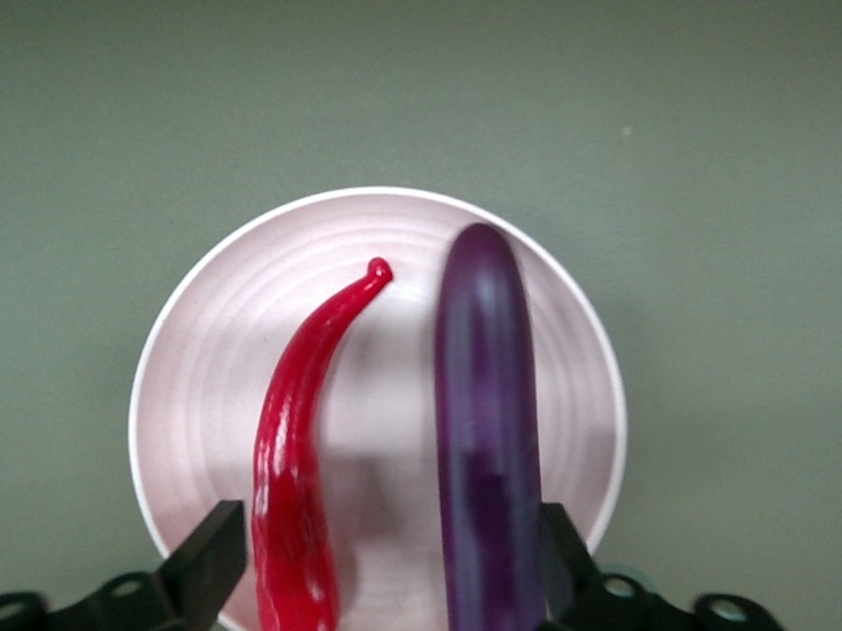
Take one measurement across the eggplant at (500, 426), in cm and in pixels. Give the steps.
Physical span ≈ 3.5 cm
Edge pixels: (437, 430), (536, 425)
Span in the image = sqrt((536 - 437)^2 + (430 - 425)^2) = 99 px
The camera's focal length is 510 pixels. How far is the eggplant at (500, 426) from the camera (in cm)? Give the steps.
Depth = focal length * physical span / span in the image = 510 * 3.5 / 99 = 18.0 cm
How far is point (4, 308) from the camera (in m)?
0.219
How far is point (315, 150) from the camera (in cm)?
22.3
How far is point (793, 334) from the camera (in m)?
0.235
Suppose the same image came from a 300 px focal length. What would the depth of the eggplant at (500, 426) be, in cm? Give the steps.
Depth = focal length * physical span / span in the image = 300 * 3.5 / 99 = 10.6 cm
